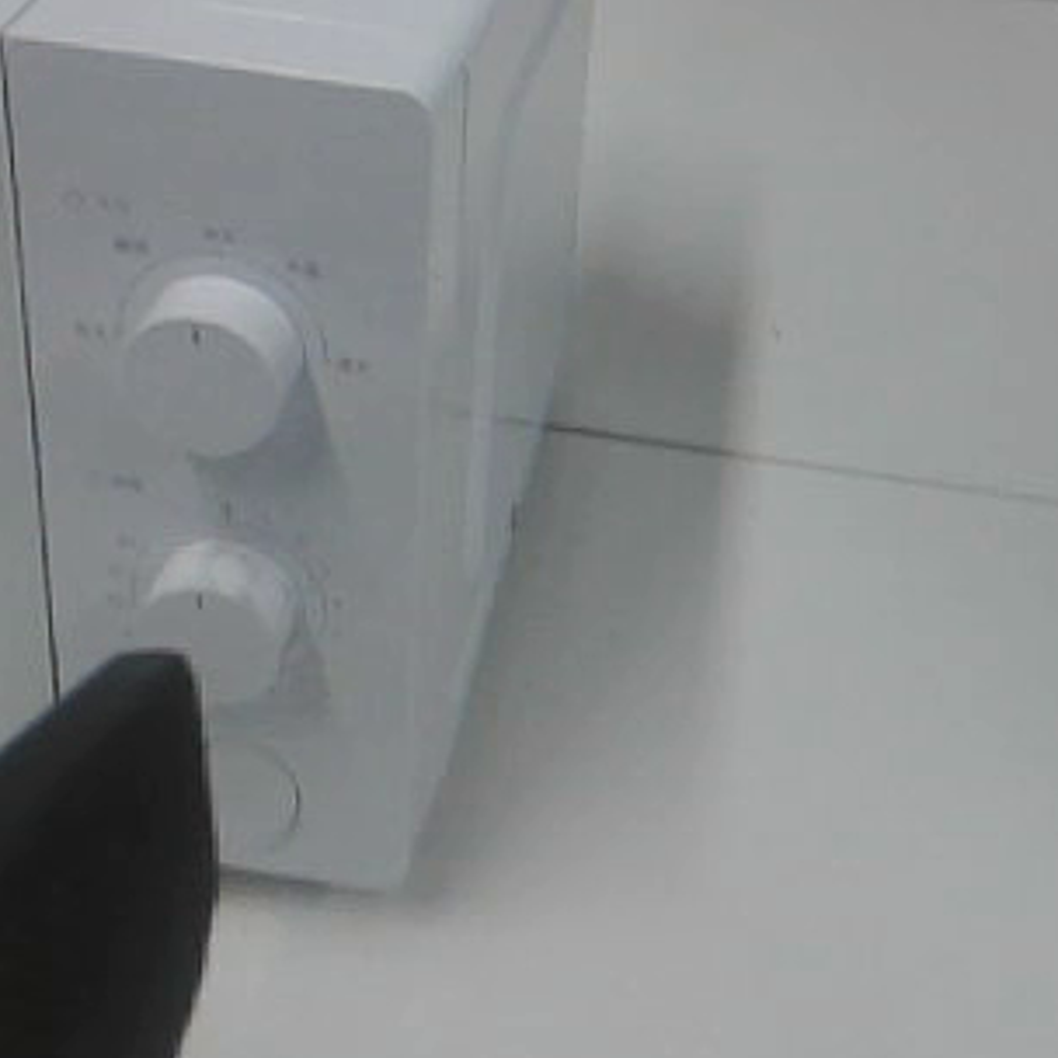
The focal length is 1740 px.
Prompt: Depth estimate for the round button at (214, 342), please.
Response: ~36.7 centimetres

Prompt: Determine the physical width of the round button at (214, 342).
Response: ~3.7 centimetres

